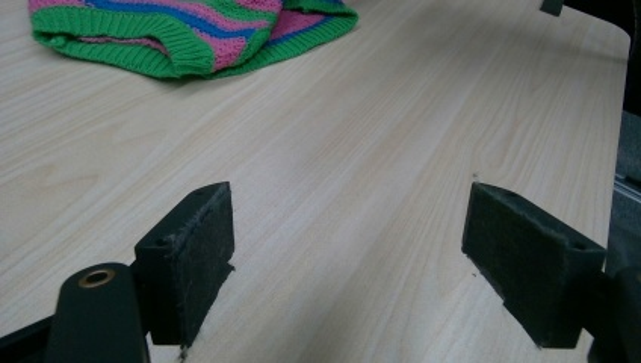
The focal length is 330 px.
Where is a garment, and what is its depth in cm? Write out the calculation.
Position in the image: (189, 35)
Edge pixels: (37, 39), (333, 39)
Size in pixels = 333 - 37 = 296 px
Actual size ≈ 19.8 cm
Depth = focal length × actual size / size in pixels = 330 × 19.8 / 296 = 22.1 cm
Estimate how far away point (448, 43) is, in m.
0.285
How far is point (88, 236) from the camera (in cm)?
14.5
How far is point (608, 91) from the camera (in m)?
0.274
